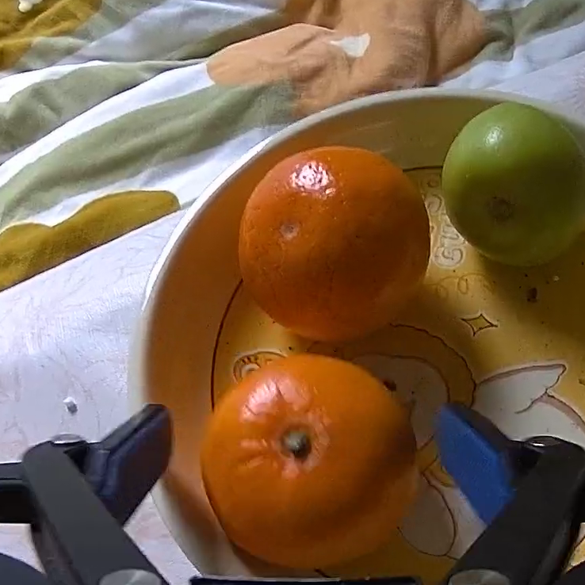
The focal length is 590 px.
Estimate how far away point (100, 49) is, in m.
0.62
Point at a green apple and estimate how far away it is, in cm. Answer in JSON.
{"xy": [518, 186], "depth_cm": 17.1}
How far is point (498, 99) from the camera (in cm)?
20.8
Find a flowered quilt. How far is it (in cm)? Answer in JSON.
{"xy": [29, 111], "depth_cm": 59.5}
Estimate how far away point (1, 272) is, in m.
0.50
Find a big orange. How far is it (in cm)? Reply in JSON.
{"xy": [307, 455], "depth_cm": 13.8}
